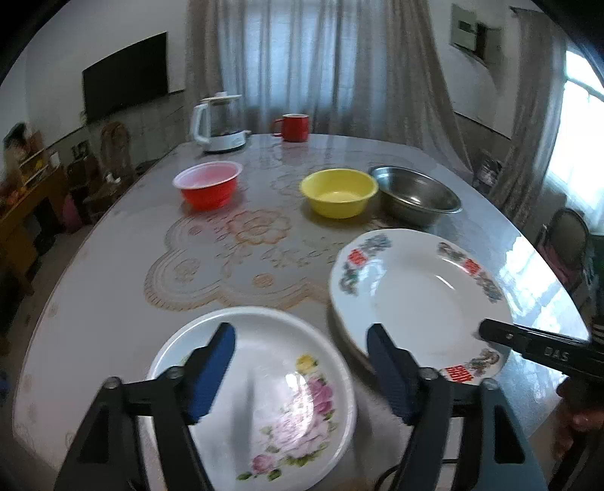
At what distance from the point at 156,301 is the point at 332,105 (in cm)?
184.4

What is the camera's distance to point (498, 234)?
1.193 ft

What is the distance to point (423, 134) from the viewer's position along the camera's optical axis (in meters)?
1.416

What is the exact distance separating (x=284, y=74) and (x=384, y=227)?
5.486ft

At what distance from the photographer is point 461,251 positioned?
24.0 centimetres

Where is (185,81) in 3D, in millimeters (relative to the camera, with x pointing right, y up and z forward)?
(-885, 1404, 1197)

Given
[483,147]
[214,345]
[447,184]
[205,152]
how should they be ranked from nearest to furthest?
[214,345] → [447,184] → [205,152] → [483,147]

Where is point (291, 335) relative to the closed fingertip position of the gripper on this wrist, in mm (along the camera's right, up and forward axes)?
(-7, -24, 52)

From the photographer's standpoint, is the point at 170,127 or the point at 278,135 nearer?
the point at 278,135

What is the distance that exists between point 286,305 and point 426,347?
143mm

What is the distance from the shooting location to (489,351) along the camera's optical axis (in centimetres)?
14.7

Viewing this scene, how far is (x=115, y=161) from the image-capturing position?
1.465 meters

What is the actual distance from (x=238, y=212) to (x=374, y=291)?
0.235 meters

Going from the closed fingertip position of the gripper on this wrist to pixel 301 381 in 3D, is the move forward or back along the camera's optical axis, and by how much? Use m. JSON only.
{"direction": "forward", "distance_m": 0.034}

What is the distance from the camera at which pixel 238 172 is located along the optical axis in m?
0.339

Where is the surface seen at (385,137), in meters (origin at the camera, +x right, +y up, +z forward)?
(0.673, 1.003, 1.549)

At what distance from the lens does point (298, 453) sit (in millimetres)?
126

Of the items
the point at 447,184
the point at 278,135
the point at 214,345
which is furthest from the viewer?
the point at 278,135

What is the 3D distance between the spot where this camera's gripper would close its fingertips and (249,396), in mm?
84

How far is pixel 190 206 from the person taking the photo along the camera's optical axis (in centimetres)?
35.8

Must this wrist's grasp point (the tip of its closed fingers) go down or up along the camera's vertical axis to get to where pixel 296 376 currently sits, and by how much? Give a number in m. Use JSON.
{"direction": "down", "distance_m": 0.054}

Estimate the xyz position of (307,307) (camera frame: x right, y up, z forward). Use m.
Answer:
(0.007, -0.043, 0.226)

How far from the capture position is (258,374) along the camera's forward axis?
0.169 m

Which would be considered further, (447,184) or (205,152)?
(205,152)

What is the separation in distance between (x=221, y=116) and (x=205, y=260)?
1.749 meters

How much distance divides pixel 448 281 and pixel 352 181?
0.745ft

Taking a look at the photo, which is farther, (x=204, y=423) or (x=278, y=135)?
(x=278, y=135)
